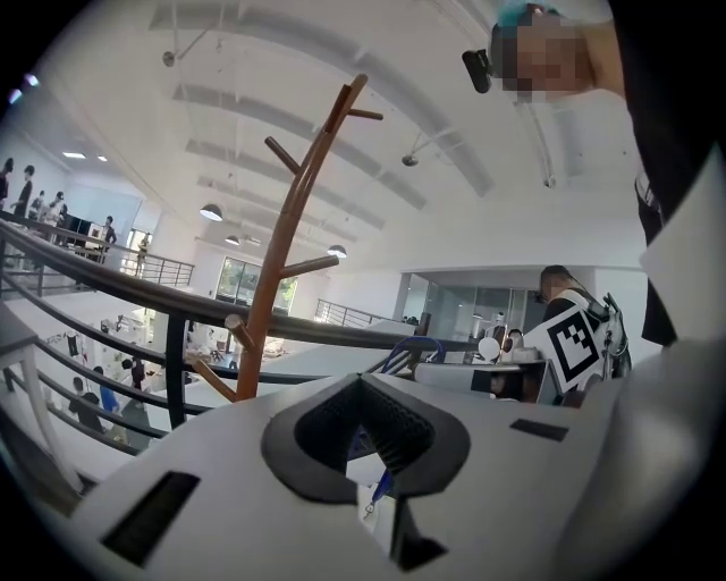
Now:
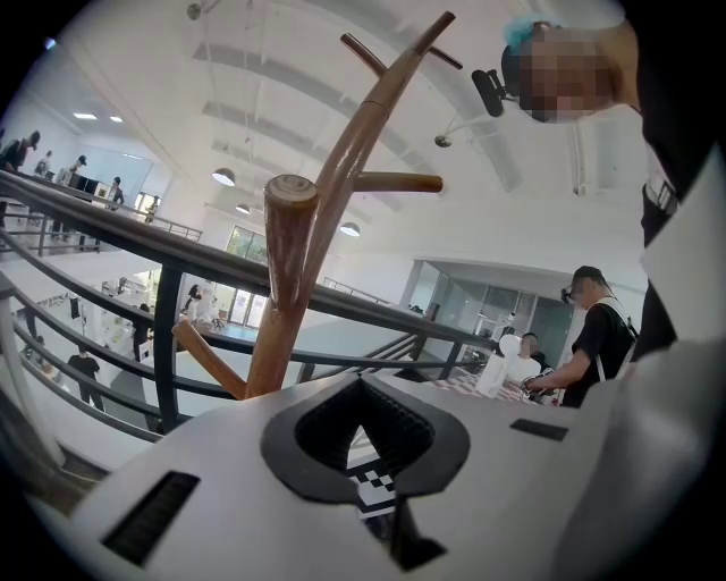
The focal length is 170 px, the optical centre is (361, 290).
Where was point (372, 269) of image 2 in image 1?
[363, 287]
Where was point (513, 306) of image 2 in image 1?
[507, 303]
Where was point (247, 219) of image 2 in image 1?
[238, 250]
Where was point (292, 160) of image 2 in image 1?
[275, 191]
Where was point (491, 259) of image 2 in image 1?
[474, 263]
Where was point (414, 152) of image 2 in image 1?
[388, 172]
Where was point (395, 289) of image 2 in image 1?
[387, 304]
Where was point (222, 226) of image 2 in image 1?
[214, 258]
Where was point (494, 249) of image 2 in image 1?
[475, 253]
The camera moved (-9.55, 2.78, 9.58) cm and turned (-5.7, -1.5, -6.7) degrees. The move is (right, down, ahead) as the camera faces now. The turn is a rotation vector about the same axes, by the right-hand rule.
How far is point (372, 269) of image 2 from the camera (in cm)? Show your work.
Match in image 1: (363, 287)
Lens distortion: small
Corrected for the turn = (363, 287) rotated by (5.7, 1.5, 6.7) degrees = (369, 271)
Disparity in x = 369 - 372 = -3 px, too small to triangulate
Estimated depth: about 485.6 cm
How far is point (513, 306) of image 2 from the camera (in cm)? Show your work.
Match in image 1: (507, 303)
Lens distortion: too large to triangulate
Estimated depth: about 326.9 cm
